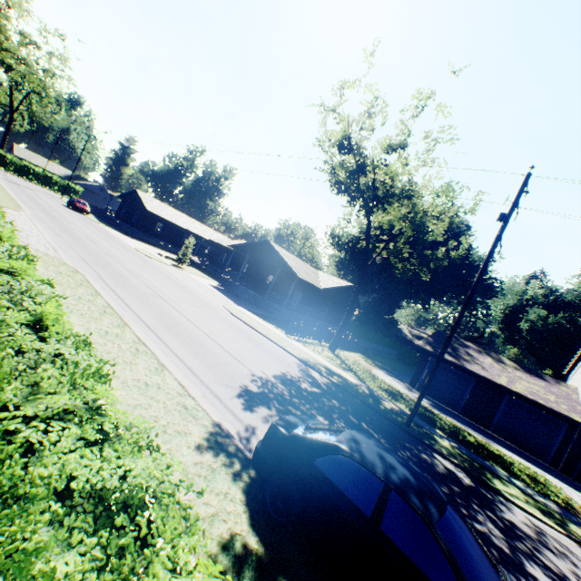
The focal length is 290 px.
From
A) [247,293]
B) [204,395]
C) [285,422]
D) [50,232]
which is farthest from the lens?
[247,293]

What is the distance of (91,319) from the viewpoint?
28.0ft

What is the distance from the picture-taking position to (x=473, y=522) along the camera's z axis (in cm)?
744

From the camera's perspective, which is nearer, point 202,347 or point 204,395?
point 204,395

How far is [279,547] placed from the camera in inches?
161

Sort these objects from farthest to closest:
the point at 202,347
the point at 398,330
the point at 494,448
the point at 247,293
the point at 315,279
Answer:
the point at 398,330 > the point at 315,279 > the point at 247,293 > the point at 494,448 > the point at 202,347

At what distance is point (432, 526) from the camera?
12.1ft

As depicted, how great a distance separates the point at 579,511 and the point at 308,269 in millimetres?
26904

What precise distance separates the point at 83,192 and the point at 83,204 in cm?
3935

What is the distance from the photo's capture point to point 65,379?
2754mm

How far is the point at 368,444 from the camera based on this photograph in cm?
492

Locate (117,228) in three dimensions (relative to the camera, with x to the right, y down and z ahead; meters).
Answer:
(-24.52, -8.82, 41.19)

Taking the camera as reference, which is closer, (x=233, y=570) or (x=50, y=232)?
(x=233, y=570)

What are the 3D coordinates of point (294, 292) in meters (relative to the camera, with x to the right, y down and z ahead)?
(0.48, 0.26, 33.78)

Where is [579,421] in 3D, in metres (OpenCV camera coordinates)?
(17.78, 8.06, 17.86)

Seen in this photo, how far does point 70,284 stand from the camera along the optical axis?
1055 centimetres

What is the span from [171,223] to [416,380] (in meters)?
41.2

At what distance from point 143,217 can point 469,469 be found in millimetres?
46743

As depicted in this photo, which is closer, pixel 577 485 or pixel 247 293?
pixel 577 485

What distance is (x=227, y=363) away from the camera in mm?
10367

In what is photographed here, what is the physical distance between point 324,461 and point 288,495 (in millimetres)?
791

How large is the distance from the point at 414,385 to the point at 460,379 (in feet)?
11.6

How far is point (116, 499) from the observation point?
1964 mm
